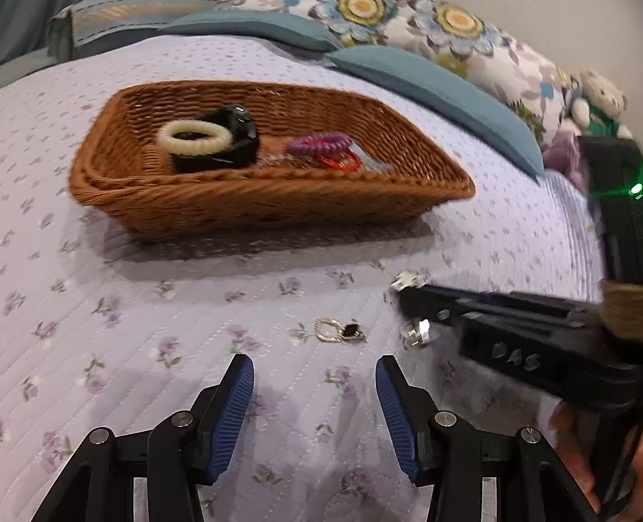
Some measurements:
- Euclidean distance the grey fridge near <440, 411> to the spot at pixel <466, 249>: Not in this picture
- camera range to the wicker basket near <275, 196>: 14.4 centimetres
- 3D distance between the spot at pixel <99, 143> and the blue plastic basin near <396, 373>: Not visible
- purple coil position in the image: <319, 143>
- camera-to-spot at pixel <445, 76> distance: 63.2 centimetres
